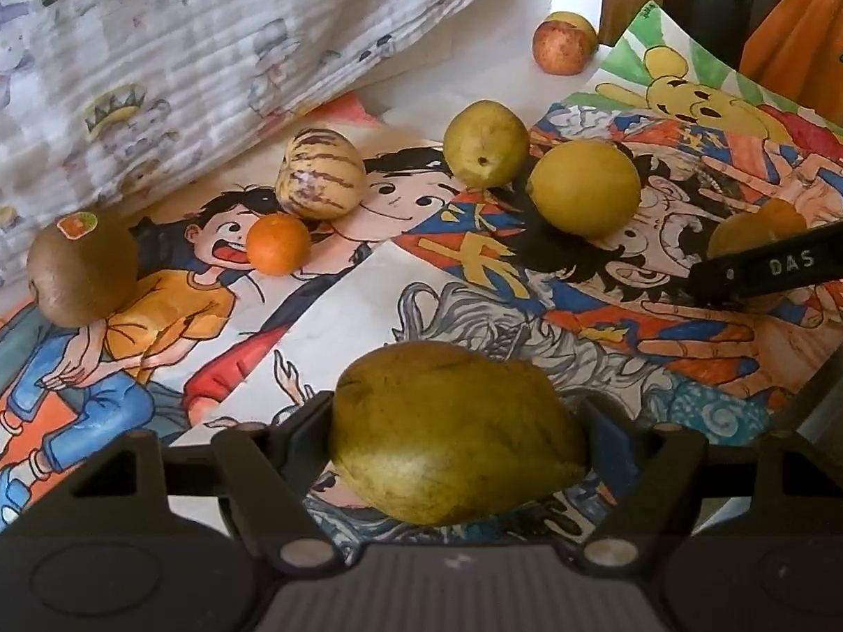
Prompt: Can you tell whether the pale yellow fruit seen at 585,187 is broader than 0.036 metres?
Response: Yes

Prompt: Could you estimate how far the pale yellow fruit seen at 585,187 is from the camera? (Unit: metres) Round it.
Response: 0.27 metres

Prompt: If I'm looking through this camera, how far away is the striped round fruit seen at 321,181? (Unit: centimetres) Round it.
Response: 27 centimetres

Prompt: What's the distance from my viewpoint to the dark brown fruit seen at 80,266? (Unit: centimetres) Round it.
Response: 20 centimetres

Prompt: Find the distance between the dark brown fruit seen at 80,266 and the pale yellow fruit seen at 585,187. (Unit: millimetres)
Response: 259 millimetres

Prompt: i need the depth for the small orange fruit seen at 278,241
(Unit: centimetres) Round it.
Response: 25 centimetres

